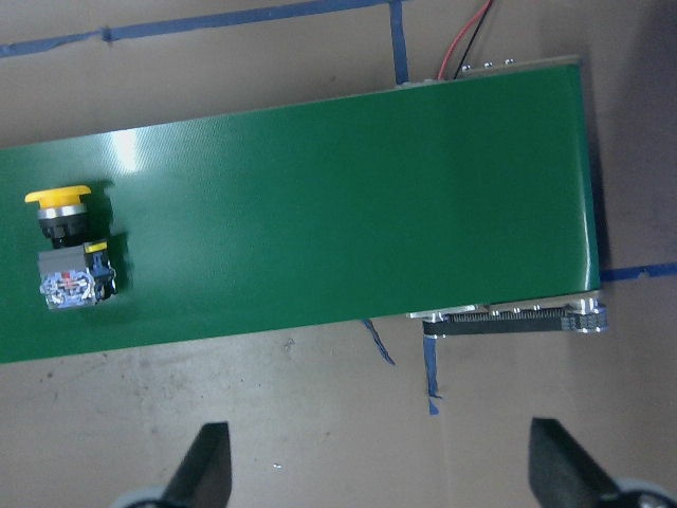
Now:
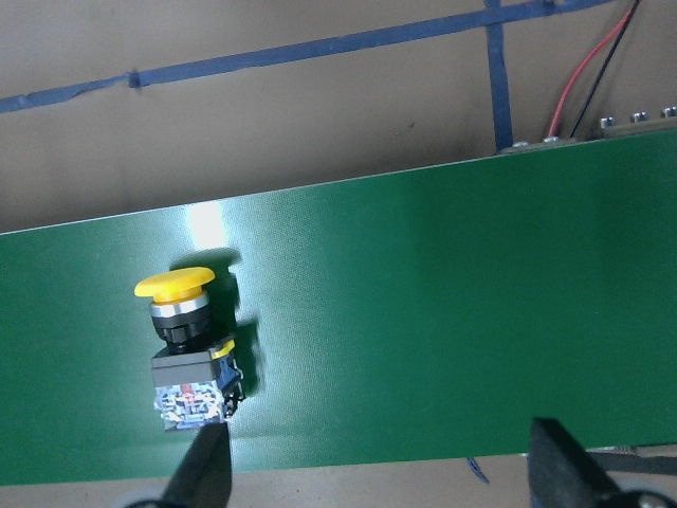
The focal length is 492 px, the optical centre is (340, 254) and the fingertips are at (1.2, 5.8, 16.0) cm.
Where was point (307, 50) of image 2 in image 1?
[251, 15]
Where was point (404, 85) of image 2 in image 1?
[327, 46]
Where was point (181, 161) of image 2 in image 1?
[145, 104]
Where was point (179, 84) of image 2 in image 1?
[145, 39]
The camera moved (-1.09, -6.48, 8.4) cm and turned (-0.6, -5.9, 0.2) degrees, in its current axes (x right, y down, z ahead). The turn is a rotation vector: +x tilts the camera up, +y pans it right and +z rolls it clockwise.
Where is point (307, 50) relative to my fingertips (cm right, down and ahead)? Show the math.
Same point in image 1: (251, 15)
Lens distortion: small
Without the rotation = (251, 15) rotated by (0.6, 5.9, -0.2) degrees = (301, 12)
Shift in y = 12 − 50 = -38 px
Pixels from centre = 12 − 254 = -242 px
Depth = (focal length × move down − pixels from centre × move ahead) / shift = (492 × (-6.48) − (-242) × 8.4) / (-38) = (-3188.16 − (-2032.8)) / (-38) = -1155.36 / (-38) = 30.4 cm
Right of the camera = (x − centre x) × depth / focal length = (307 − 340) × 30.4 / 492 = -2.0 cm
Down from the camera = (y − centre y) × depth / focal length = (50 − 254) × 30.4 / 492 = -12.6 cm
From the fingertips = (right, down, depth) − fingertips = (-2.0, -12.6, 30.4) − (1.2, 5.8, 16.0) = (-3.2, -18.4, 14.4) cm
Between the fingers? no
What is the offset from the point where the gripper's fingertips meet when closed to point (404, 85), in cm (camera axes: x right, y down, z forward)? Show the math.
Same point in image 1: (327, 46)
Lens distortion: small
Without the rotation = (327, 46) rotated by (0.6, 5.9, -0.2) degrees = (377, 39)
Shift in y = 39 − 85 = -46 px
Pixels from centre = 39 − 254 = -215 px
Depth = (focal length × move down − pixels from centre × move ahead) / shift = (492 × (-6.48) − (-215) × 8.4) / (-46) = (-3188.16 − (-1806)) / (-46) = -1382.16 / (-46) = 30.0 cm
Right of the camera = (x − centre x) × depth / focal length = (404 − 340) × 30.0 / 492 = 3.9 cm
Down from the camera = (y − centre y) × depth / focal length = (85 − 254) × 30.0 / 492 = -10.3 cm
From the fingertips = (right, down, depth) − fingertips = (3.9, -10.3, 30.0) − (1.2, 5.8, 16.0) = (2.7, -16.1, 14.0) cm
Between the fingers? no
